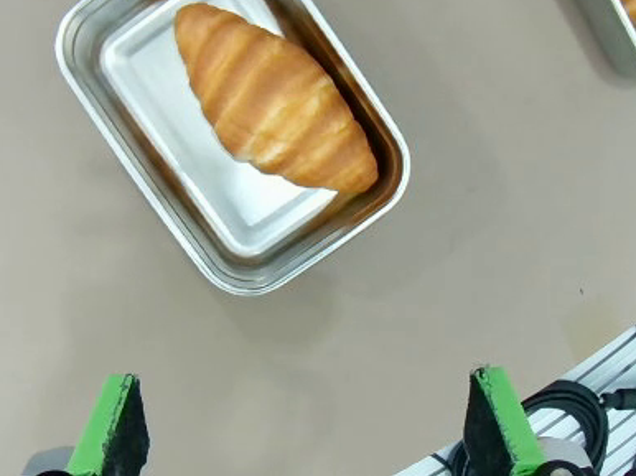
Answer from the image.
**What would you say the width of the golden croissant at pixel [271, 101] is?**
It's about 67 mm across.

**what length is the golden croissant at pixel [271, 101]**
Looks like 123 mm.

**Give the 3D distance separating the golden croissant at pixel [271, 101] and the container at pixel [251, 229].**
roughly 88 mm

